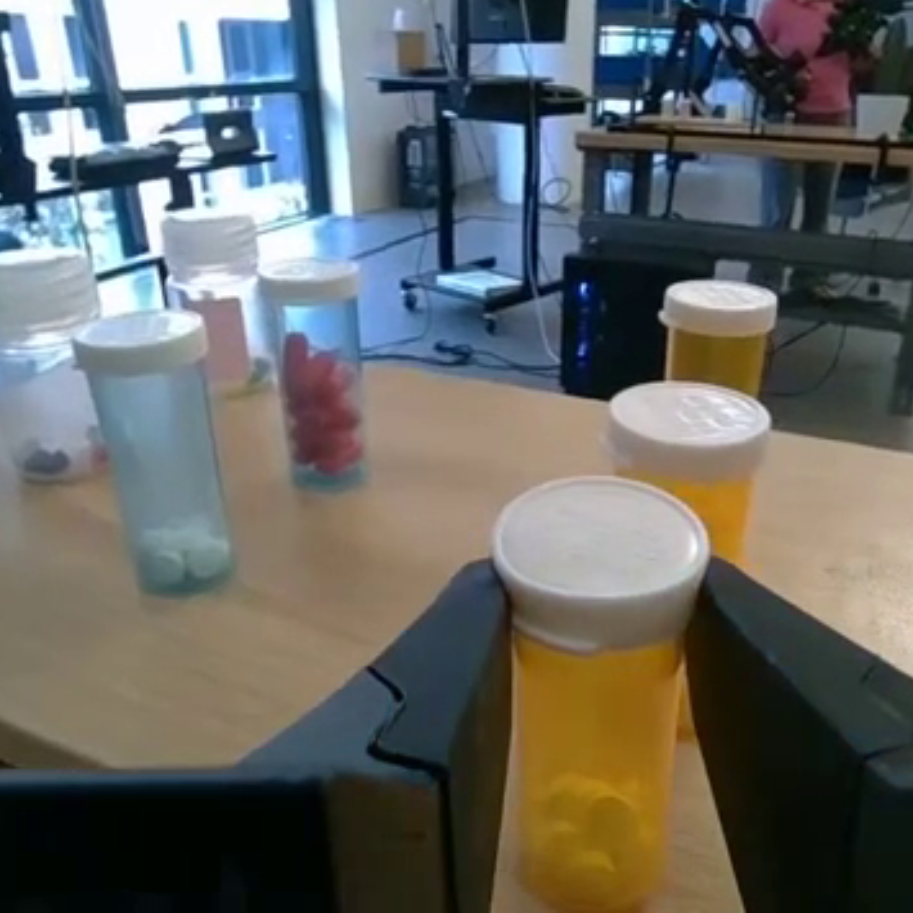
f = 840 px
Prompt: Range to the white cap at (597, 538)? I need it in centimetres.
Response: The camera is 10.1 cm from the white cap at (597, 538).

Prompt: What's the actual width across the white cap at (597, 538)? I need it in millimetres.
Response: 25 mm or so.

